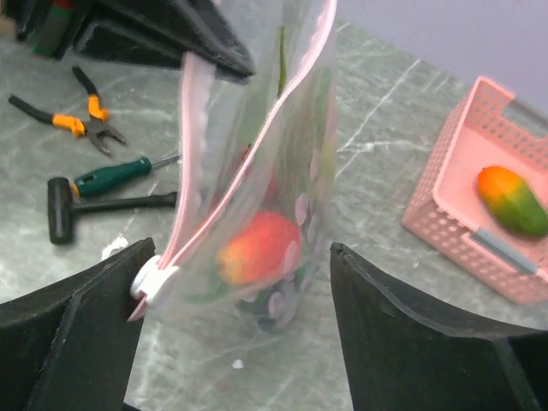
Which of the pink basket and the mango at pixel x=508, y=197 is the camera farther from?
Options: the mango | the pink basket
the mango
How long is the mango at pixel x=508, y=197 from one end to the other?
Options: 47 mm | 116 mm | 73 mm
116 mm
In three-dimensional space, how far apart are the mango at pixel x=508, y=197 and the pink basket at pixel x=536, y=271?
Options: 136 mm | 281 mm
136 mm
